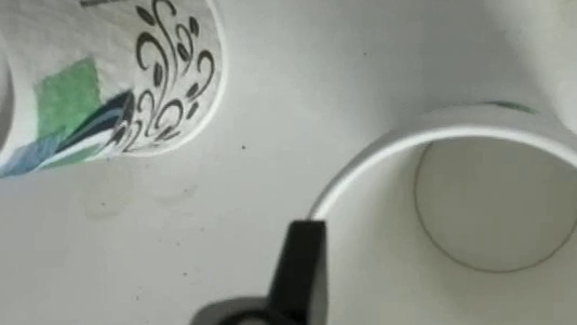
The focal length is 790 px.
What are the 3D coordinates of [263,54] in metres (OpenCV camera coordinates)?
(-0.009, -0.043, 0.320)

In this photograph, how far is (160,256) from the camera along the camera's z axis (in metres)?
0.356

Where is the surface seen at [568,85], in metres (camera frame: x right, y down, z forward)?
(0.105, -0.029, 0.287)

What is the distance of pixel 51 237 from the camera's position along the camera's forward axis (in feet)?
1.214

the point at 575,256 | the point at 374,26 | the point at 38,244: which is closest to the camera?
the point at 575,256

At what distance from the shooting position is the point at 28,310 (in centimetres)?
38.3

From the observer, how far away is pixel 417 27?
11.79 inches

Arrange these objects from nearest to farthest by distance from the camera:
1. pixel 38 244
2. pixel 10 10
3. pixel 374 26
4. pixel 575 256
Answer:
1. pixel 10 10
2. pixel 575 256
3. pixel 374 26
4. pixel 38 244

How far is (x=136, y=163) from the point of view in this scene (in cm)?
34.9

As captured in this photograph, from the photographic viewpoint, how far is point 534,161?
291mm

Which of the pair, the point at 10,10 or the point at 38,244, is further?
the point at 38,244

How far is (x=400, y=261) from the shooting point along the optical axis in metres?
0.282

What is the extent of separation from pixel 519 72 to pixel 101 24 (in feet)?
0.488

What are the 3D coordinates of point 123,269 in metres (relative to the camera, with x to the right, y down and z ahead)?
(-0.072, 0.048, 0.363)

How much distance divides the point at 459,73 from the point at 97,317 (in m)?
0.198

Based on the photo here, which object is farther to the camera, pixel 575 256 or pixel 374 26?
pixel 374 26

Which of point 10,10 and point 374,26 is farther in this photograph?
point 374,26

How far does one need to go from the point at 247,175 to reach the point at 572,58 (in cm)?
13.8

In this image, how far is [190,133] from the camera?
0.333 m

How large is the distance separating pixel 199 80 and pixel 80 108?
7.0 centimetres

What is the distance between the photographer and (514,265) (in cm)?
30.0

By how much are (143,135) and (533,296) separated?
153mm
